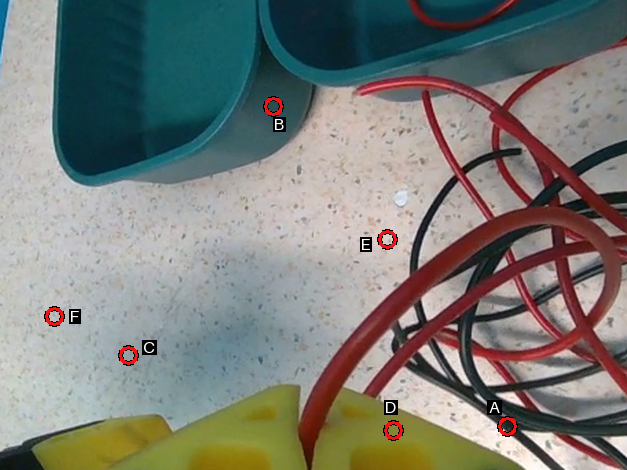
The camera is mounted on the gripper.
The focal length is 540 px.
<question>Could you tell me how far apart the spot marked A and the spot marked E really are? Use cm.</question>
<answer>Around 9.6 cm.</answer>
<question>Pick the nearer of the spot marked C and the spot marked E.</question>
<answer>That's the spot marked E.</answer>
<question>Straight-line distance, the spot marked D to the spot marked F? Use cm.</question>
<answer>40.1 cm or so.</answer>
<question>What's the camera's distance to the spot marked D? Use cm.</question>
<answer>About 7.5 cm from the camera.</answer>
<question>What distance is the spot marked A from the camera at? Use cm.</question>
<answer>20.3 cm.</answer>
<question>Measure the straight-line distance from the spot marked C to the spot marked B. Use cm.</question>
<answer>It comes to 20.3 cm.</answer>
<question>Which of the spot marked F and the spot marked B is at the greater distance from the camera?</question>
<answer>Farther: the spot marked F</answer>
